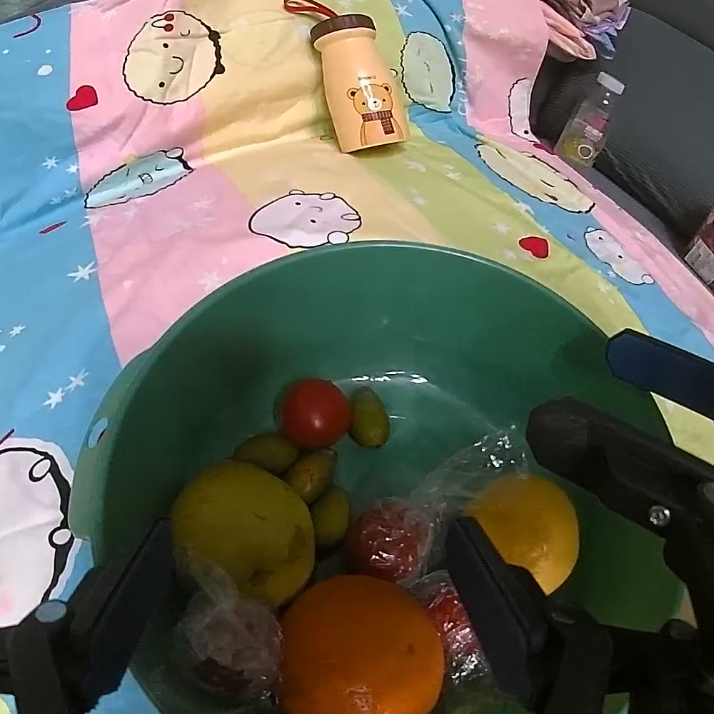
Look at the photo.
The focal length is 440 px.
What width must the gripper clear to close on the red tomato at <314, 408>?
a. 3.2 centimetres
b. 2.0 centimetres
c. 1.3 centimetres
a. 3.2 centimetres
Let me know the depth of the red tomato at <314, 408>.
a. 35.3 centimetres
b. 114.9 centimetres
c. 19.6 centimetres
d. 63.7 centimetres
c. 19.6 centimetres
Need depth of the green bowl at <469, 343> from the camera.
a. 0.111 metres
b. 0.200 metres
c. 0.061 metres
b. 0.200 metres
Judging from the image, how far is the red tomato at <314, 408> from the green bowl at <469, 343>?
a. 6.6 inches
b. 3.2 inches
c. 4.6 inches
b. 3.2 inches
